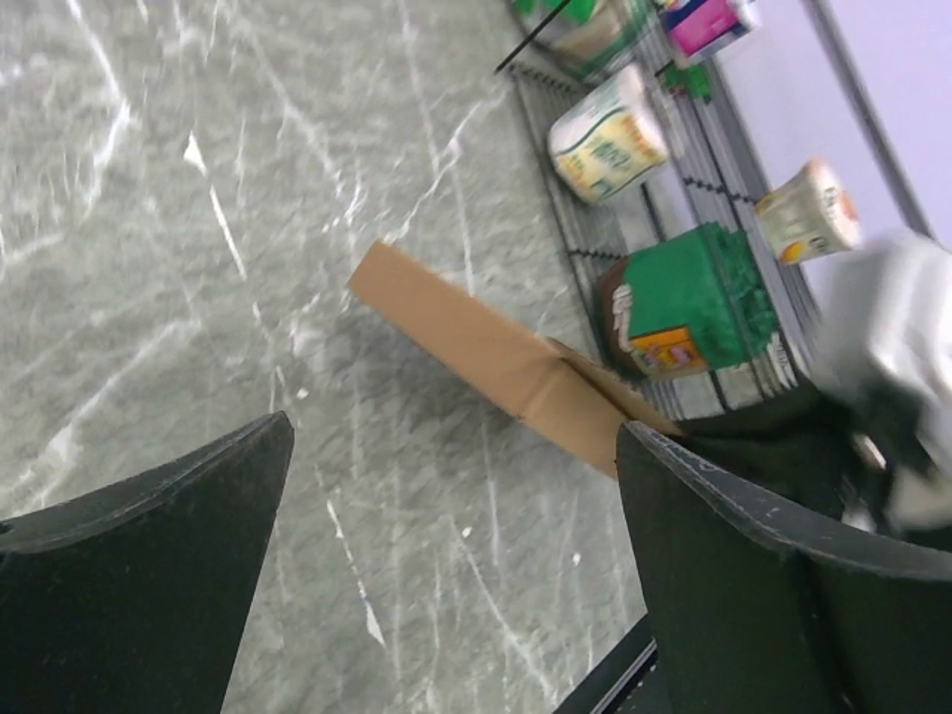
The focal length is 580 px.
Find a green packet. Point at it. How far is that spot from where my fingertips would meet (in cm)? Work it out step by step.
Where the fingertips would meet: at (450, 430), depth ≈ 14.9 cm
Green packet: at (673, 320), depth ≈ 48.6 cm
Forward = object depth - fingertip depth = 48.6 - 14.9 = 33.7 cm
Right of the fingertips ≈ 17.2 cm
Down from the fingertips ≈ -5.1 cm
Total distance = √(forward² + right² + down²) = √(33.7² + 17.2² + (-5.1)²) = 38.2 cm
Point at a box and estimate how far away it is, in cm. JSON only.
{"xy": [567, 397], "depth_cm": 24.8}
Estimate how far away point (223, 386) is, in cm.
32.0
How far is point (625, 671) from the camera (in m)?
0.443
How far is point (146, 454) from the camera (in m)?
0.285
